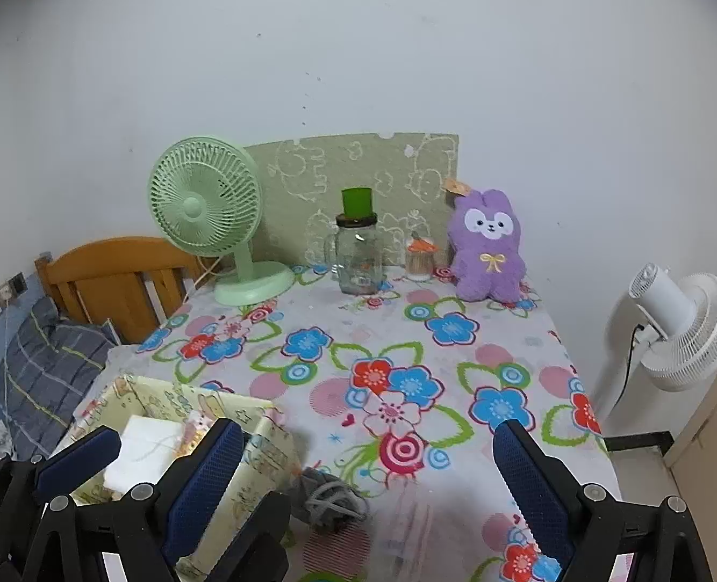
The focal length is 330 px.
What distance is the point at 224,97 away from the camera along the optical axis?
0.60m

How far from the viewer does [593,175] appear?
541mm

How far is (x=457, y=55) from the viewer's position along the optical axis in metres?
0.49

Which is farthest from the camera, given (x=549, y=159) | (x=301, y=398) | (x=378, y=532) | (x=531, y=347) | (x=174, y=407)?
(x=549, y=159)

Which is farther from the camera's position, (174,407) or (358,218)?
(358,218)

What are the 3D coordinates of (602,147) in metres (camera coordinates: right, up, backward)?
(0.501, 0.323, -0.507)

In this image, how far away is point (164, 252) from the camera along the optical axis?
29.87 inches

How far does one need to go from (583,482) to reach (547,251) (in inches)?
20.82

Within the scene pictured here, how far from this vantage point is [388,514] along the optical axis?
24.2 centimetres

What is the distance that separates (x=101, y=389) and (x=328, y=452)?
0.54m

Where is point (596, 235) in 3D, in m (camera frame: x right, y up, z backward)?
(0.528, 0.142, -0.595)

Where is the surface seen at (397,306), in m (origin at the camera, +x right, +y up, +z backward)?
(0.066, -0.026, -0.564)

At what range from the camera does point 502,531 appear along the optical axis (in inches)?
8.26

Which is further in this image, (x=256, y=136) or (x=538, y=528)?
(x=256, y=136)

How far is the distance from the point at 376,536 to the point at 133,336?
1.06 meters

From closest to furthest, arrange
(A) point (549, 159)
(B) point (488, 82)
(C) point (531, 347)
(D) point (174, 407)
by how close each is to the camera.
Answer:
(D) point (174, 407)
(C) point (531, 347)
(B) point (488, 82)
(A) point (549, 159)

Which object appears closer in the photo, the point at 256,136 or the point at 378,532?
the point at 378,532

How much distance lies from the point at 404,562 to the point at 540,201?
66.6 centimetres

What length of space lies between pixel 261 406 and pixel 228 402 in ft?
0.11

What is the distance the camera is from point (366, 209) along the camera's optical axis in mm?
550

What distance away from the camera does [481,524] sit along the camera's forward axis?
0.724 feet

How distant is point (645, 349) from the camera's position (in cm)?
52.0

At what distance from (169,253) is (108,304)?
0.40m
